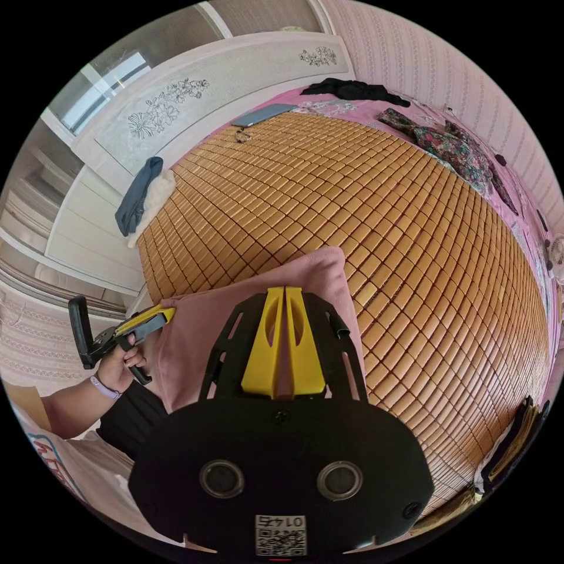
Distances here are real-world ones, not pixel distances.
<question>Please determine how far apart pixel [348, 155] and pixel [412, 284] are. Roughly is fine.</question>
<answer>approx. 411 millimetres</answer>
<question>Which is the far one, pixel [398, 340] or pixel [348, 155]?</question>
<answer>pixel [348, 155]</answer>
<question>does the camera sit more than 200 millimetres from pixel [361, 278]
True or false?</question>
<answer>true</answer>
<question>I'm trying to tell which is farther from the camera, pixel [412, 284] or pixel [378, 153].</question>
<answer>pixel [378, 153]</answer>
